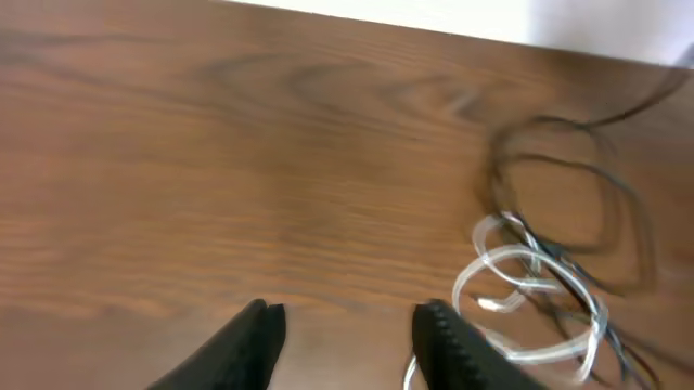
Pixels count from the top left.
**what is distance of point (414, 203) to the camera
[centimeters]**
About 39.1 centimeters.

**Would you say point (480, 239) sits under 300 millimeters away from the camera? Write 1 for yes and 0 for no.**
0

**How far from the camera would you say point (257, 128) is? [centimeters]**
About 37.9 centimeters.

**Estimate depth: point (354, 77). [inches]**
About 16.5 inches.

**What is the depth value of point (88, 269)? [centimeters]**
About 31.2 centimeters.

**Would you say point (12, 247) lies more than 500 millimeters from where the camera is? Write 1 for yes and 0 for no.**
0

